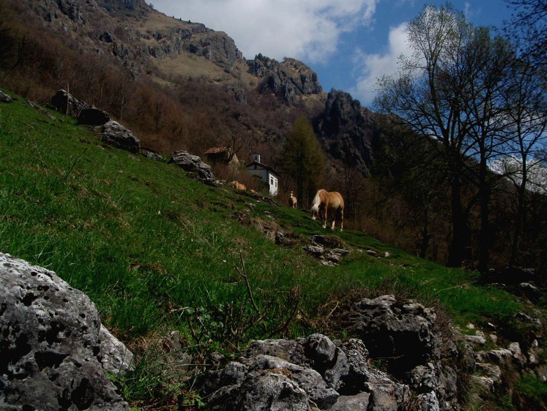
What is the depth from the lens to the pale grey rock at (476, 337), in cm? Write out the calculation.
Edges: (464, 335), (486, 341)
True size across the view ≈ 40.3 cm
Apparent size = √((486 - 464)² + (341 - 335)²) = 23 px
Focal length ≈ 330 px
Distance from the camera = focal length · true size / apparent size = 330 · 40.3 / 23 = 578.2 cm
